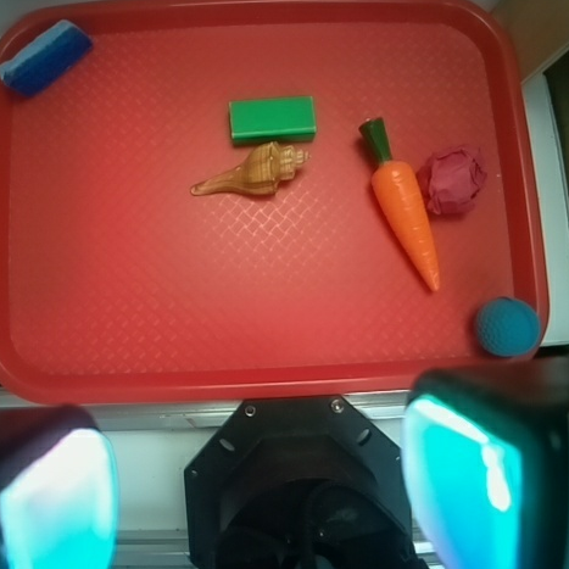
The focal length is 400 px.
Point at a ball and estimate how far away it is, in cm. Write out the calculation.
Position in the image: (505, 327)
Endpoints: (475, 327), (541, 327)
Apparent size = 541 - 475 = 66 px
Real size ≈ 4.7 cm
Depth = focal length · real size / apparent size = 400 · 4.7 / 66 = 28.5 cm
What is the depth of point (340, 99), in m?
0.329
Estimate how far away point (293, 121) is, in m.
0.312
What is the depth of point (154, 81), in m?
0.328
